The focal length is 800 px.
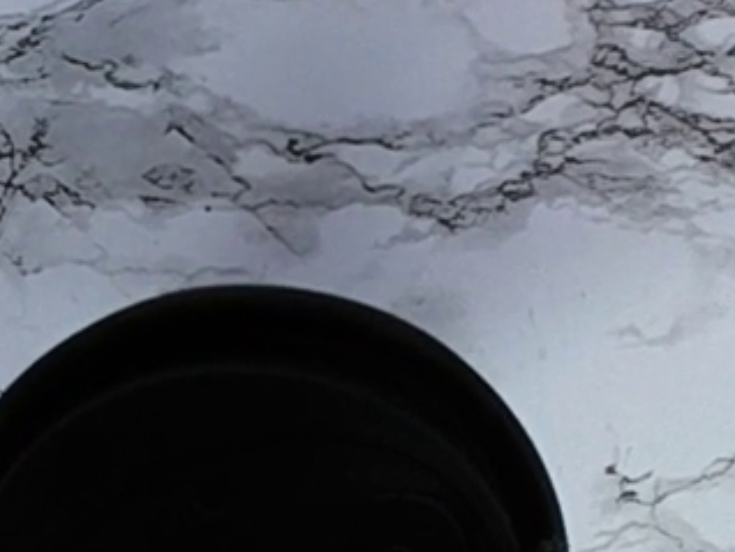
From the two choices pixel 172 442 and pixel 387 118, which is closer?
pixel 172 442

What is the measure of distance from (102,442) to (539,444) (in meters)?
0.151

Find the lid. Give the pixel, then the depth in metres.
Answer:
(250, 488), 0.093 metres

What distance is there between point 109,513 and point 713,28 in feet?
0.719

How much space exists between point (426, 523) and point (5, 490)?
2.05 inches

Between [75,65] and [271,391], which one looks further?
[75,65]

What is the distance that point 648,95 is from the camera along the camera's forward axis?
22.2cm

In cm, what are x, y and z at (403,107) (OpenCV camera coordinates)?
(1.0, -4.6, 21.5)

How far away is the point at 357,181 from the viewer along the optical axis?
8.39 inches

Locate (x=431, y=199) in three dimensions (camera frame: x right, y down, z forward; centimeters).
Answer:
(1.7, -2.0, 21.5)

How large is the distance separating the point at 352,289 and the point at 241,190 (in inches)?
1.56

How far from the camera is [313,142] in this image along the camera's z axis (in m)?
0.212

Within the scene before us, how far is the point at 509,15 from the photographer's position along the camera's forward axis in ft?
0.716

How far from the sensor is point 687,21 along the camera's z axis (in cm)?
22.4

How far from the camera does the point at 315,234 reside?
0.695 feet

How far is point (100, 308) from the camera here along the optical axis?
206 mm

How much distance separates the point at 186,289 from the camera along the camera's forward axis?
0.209 meters
